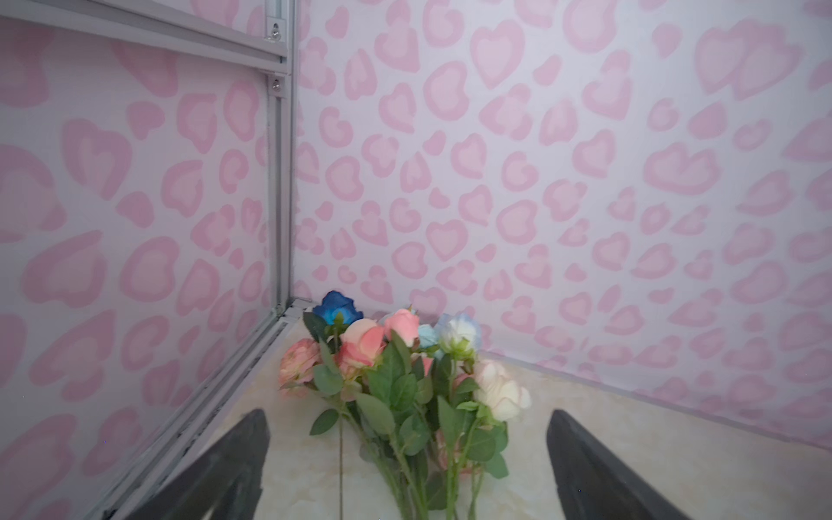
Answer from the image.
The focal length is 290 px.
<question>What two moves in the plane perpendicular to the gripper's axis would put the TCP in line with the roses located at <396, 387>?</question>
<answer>left: 0.8 centimetres and down: 22.4 centimetres</answer>
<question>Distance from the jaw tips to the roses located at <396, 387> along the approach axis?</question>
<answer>~21.1 centimetres</answer>
